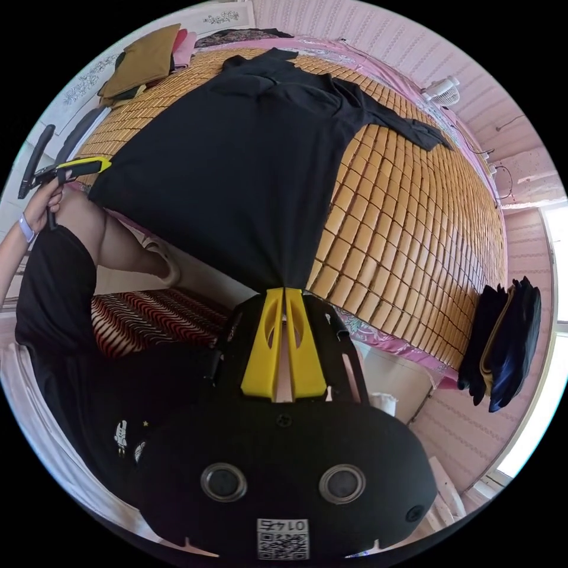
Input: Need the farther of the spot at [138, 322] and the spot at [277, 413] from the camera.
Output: spot at [138, 322]
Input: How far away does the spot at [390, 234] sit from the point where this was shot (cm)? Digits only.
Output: 19.3
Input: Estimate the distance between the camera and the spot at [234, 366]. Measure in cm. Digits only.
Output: 6.5
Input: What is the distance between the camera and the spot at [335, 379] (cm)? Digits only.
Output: 6.0
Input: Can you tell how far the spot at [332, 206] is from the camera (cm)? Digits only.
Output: 18.3
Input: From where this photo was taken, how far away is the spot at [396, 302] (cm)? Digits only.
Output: 19.3
